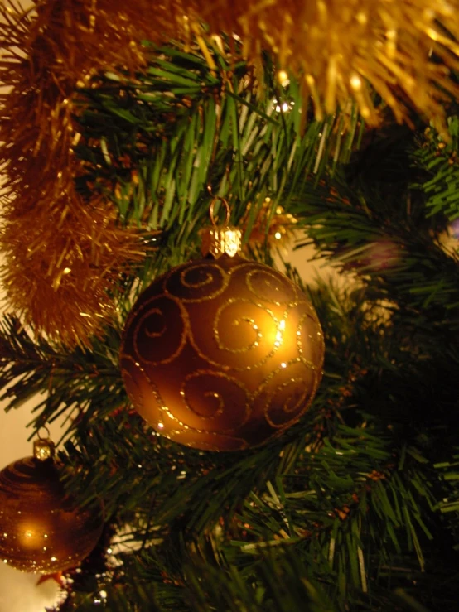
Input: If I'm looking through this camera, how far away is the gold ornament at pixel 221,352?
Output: 22.0 centimetres
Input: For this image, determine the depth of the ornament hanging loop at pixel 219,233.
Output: 25.2 centimetres
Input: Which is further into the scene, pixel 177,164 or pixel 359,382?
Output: pixel 359,382
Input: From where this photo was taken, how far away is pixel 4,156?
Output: 22.9 centimetres
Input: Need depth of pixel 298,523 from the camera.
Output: 26.0 centimetres
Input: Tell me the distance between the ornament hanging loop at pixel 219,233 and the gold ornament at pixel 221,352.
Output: 5.2 centimetres
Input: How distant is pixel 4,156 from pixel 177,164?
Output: 5.8 centimetres
